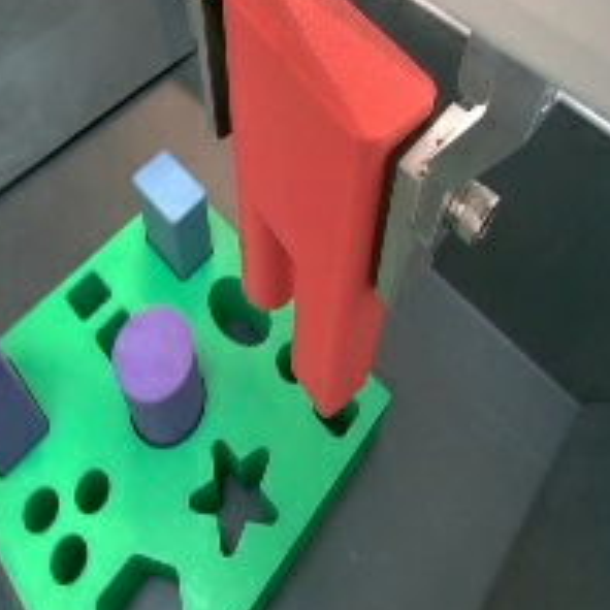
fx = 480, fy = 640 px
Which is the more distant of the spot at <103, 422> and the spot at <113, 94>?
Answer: the spot at <113, 94>
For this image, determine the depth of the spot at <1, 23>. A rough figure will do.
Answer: 46 cm
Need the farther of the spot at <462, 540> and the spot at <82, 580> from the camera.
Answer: the spot at <462, 540>
